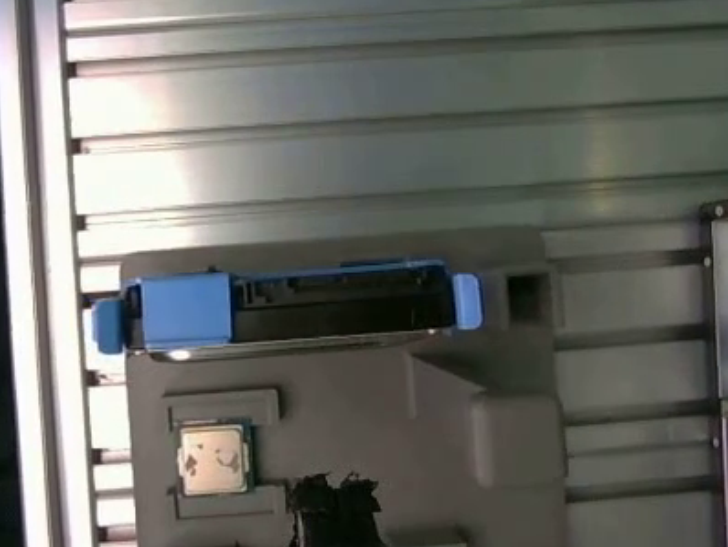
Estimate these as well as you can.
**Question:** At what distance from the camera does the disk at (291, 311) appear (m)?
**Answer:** 0.217

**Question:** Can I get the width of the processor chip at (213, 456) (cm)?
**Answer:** 3.6

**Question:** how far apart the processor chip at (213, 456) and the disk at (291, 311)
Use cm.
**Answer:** 15.8

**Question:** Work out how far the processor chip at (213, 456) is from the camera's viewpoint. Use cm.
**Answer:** 34.8

